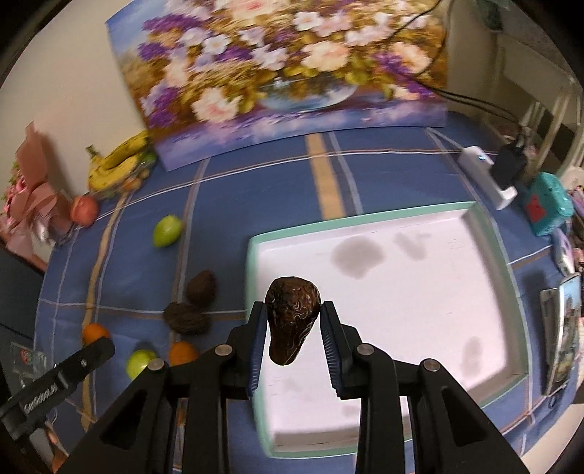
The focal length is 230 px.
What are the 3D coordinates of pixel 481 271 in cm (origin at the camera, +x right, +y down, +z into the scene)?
(23.3, 2.6, 19.8)

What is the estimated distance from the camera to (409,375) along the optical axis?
63mm

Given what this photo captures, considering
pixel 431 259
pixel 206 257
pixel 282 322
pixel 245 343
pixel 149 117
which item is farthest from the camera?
pixel 149 117

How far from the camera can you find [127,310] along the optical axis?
26.1 cm

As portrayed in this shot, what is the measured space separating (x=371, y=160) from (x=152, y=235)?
0.369 metres

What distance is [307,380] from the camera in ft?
0.622

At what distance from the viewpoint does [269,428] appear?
0.542 ft

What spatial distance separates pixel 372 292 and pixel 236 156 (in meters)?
0.315

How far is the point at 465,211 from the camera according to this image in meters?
0.226

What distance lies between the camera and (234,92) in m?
0.297

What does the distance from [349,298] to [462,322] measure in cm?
13.5

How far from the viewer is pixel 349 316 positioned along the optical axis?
8.35 inches

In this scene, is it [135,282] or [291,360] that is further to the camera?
[135,282]

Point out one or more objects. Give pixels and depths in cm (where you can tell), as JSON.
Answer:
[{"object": "white tray", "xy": [492, 233]}, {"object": "wrinkled dark fruit", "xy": [290, 318], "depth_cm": 11.4}]

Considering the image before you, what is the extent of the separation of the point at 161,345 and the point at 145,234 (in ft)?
0.632

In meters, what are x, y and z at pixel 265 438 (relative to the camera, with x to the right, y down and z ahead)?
(-0.023, 0.168, 0.146)

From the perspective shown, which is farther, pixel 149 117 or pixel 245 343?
pixel 149 117

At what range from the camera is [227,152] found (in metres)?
0.382
